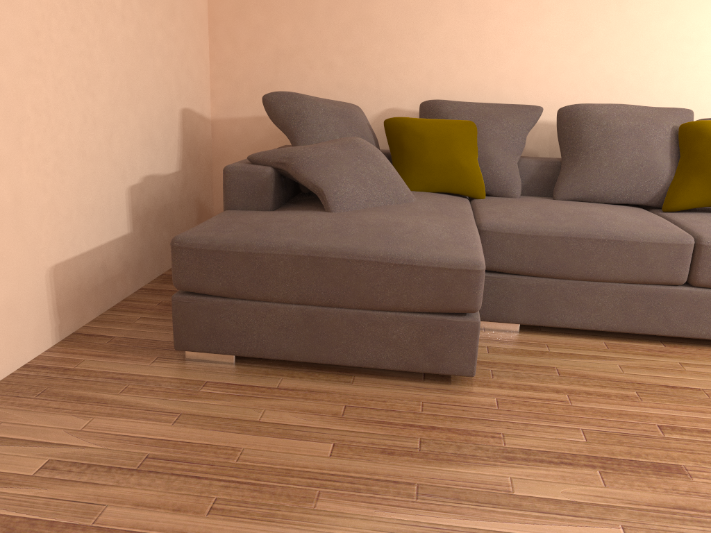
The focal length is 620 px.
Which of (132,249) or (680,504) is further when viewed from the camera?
(132,249)

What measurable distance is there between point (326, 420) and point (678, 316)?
1.82m

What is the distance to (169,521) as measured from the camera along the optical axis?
65.9 inches

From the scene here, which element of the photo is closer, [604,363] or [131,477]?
[131,477]

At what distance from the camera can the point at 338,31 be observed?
416cm

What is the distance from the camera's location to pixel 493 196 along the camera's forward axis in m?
3.69

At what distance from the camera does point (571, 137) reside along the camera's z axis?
3.64m

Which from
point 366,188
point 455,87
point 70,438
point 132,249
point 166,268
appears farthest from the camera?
point 455,87

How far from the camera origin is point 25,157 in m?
2.46

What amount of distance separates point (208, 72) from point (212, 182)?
2.54 feet

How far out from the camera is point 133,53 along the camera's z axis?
3263 mm

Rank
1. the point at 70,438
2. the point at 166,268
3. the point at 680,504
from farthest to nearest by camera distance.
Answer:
the point at 166,268, the point at 70,438, the point at 680,504

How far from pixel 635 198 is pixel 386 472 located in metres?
2.39

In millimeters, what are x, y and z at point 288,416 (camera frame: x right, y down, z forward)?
(-242, 543, 2223)

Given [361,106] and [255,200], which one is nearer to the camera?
[255,200]

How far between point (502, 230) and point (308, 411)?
4.26 ft

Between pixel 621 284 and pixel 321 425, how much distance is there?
164cm

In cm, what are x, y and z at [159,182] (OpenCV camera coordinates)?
(-117, -50, 368)

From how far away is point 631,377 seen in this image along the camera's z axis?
2.63 meters

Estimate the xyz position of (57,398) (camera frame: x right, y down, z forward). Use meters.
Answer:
(-1.11, 0.49, 2.30)

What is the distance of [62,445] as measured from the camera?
200cm

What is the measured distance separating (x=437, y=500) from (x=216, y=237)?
4.37 feet

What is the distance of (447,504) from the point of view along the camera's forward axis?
1.79 m
